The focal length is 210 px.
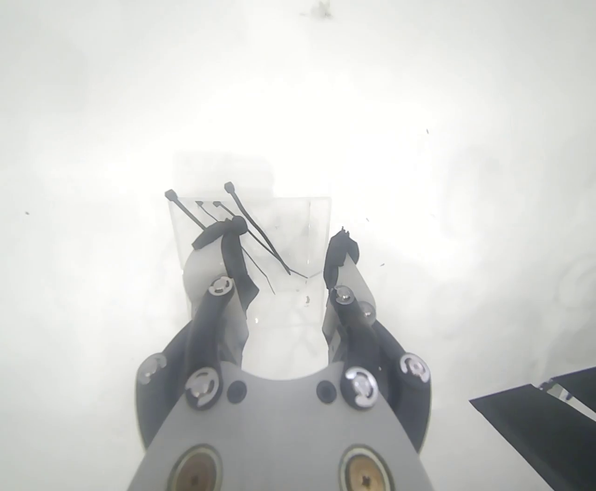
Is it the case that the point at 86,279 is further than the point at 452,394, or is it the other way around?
the point at 452,394

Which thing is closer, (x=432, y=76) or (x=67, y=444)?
(x=432, y=76)

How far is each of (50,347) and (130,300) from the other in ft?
0.271

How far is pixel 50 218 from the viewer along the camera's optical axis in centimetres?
14.7

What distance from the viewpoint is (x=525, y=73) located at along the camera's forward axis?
0.153m

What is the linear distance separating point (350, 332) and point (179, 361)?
0.063 meters

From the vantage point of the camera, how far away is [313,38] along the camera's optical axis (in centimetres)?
13.2

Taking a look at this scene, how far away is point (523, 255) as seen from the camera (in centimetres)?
20.7

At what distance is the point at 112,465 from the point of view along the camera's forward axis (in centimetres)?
22.7

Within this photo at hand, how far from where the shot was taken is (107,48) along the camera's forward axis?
0.401ft

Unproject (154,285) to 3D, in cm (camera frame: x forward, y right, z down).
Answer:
(17.2, -10.9, 3.5)

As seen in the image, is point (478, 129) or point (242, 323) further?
point (478, 129)

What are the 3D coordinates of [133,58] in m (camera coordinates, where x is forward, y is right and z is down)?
(0.125, -0.092, -0.112)

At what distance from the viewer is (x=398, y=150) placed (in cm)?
16.0

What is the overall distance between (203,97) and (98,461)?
372 millimetres

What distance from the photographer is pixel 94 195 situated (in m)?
0.146

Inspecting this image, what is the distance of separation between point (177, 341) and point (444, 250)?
224mm
